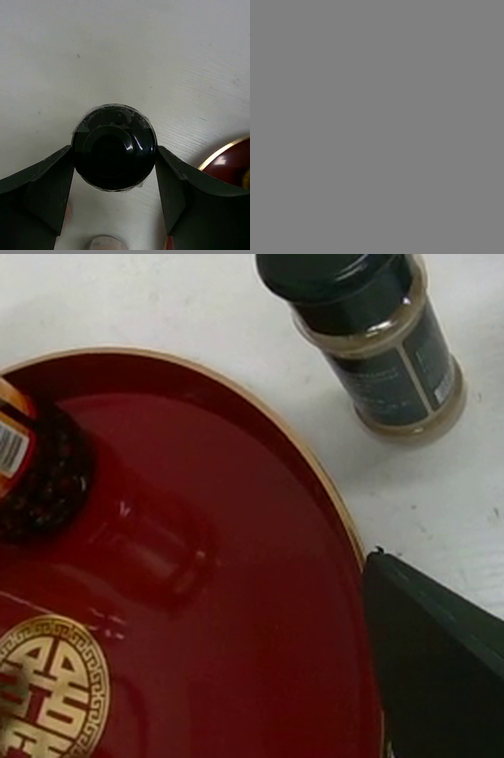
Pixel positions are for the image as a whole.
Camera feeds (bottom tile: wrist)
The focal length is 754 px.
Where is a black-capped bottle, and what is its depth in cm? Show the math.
Pixel: (365, 302)
Edge pixels: (299, 329), (426, 285)
Size in the image = √((426 − 299)² + (329 − 285)²) = 134 px
Actual size ≈ 3.7 cm
Depth = focal length × actual size ÷ size in the image = 754 × 3.7 ÷ 134 = 20.8 cm
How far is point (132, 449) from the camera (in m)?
0.333
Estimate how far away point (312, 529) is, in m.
0.276
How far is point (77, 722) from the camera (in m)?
0.297
